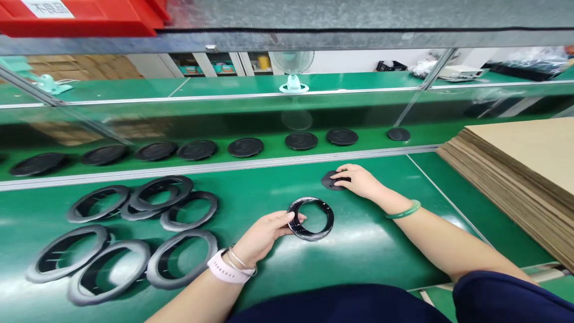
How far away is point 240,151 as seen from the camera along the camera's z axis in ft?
1.79

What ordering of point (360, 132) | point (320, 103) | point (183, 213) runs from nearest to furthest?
1. point (183, 213)
2. point (360, 132)
3. point (320, 103)

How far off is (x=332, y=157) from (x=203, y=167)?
0.37 metres

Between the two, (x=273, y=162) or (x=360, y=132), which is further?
(x=360, y=132)

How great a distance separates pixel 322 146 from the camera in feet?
1.76

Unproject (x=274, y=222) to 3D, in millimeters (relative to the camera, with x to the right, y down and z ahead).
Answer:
(-21, 155, 304)

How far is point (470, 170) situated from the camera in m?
0.38

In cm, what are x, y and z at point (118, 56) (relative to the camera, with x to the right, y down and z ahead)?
(-129.2, -109.0, 144.1)

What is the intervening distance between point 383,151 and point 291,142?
0.33 metres

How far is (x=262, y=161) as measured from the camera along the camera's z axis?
47.3cm

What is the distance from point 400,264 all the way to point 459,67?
1496 millimetres

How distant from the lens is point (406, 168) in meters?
0.44

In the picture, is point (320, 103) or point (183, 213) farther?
point (320, 103)

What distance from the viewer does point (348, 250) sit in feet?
1.02

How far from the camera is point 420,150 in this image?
0.50 metres

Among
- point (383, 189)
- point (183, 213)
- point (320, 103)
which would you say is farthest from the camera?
point (320, 103)

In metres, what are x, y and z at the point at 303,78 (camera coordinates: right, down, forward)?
(0.210, -1.340, 1.878)

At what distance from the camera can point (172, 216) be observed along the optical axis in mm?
431

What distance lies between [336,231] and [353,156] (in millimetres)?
306

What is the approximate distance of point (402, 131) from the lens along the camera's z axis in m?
0.55

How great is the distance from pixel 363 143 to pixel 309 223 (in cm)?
40.8

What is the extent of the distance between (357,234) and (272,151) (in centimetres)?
39.3

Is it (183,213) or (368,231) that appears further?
(183,213)
